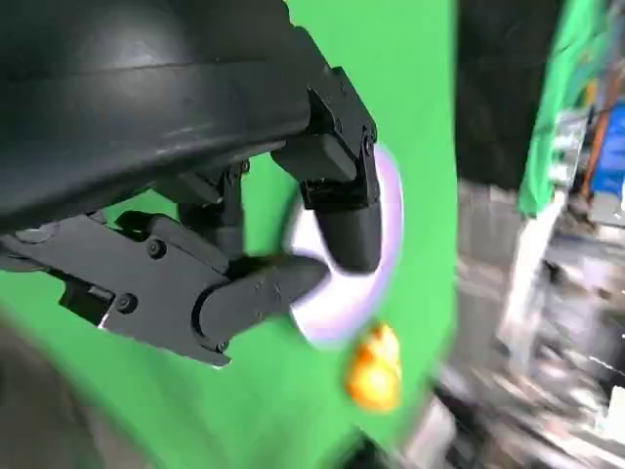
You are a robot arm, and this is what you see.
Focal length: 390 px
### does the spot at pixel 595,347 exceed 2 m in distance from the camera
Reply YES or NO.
YES

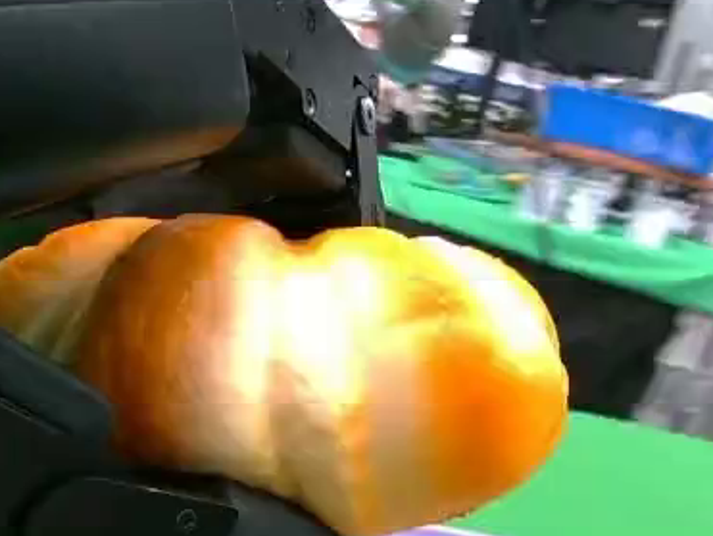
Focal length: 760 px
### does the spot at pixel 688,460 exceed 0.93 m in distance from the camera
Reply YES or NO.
NO

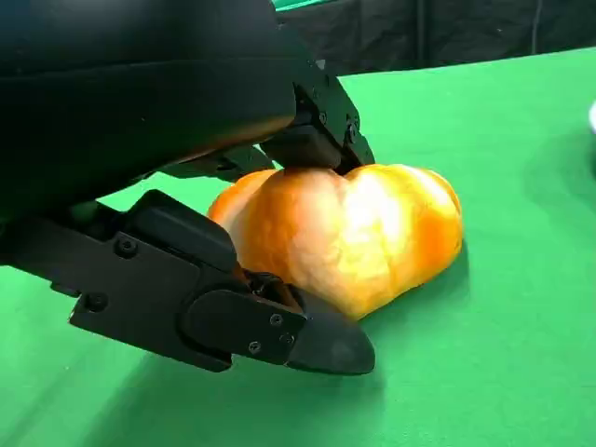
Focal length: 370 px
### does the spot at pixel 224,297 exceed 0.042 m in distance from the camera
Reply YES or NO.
YES

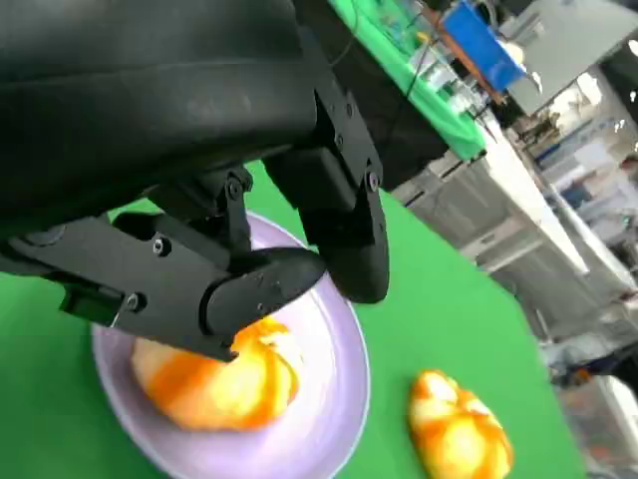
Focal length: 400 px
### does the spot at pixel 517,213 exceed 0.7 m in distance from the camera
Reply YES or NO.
YES

